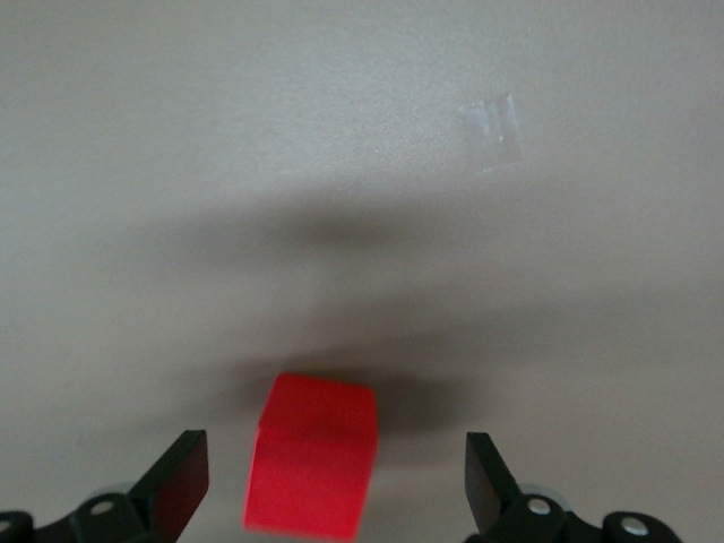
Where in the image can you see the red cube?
column 311, row 470
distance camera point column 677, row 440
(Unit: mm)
230
